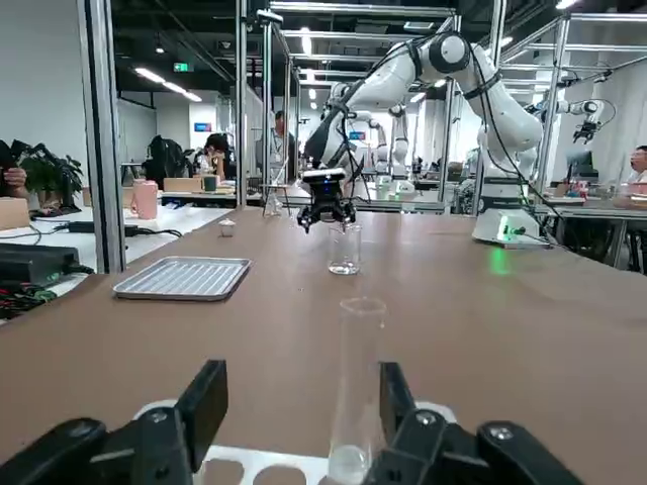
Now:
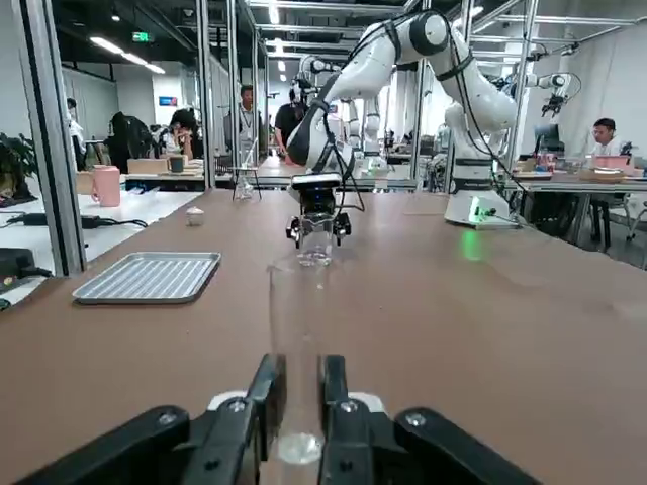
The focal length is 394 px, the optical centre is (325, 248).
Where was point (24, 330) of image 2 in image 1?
[69, 318]
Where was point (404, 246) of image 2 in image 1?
[432, 260]
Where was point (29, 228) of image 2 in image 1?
[74, 234]
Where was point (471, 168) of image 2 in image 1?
[499, 186]
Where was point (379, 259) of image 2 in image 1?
[407, 270]
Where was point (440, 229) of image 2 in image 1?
[468, 247]
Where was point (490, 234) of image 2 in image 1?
[520, 252]
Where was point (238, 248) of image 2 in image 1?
[267, 256]
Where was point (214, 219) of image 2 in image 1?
[245, 232]
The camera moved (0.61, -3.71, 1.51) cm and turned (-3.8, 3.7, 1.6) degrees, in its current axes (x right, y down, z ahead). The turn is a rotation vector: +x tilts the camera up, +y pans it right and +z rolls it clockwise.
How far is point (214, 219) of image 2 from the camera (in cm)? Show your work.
In image 1: (245, 232)
Lens distortion: small
Corrected for the turn = (245, 232) rotated by (3.8, -3.7, -1.6) degrees = (217, 208)
Disparity in y = 208 - 219 = -11 px
Pixels from centre = 208 - 248 = -40 px
Depth = (focal length * move down - pixels from centre * move ahead) / disparity = (394 * (-3.71) - (-40) * 1.51) / (-11) = (-1461.74 - (-60.4)) / (-11) = -1401.34 / (-11) = 127.4 cm
